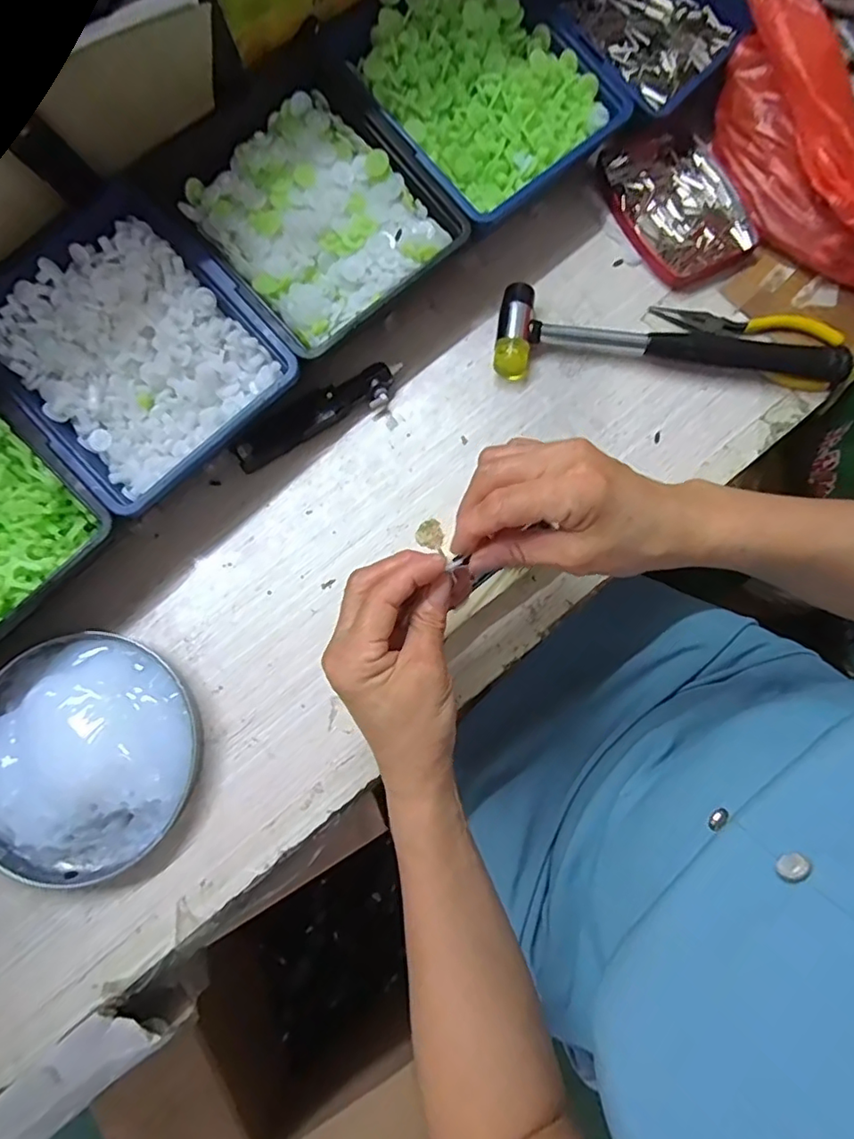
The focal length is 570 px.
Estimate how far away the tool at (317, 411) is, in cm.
39.3
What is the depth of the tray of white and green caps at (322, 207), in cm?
37.5
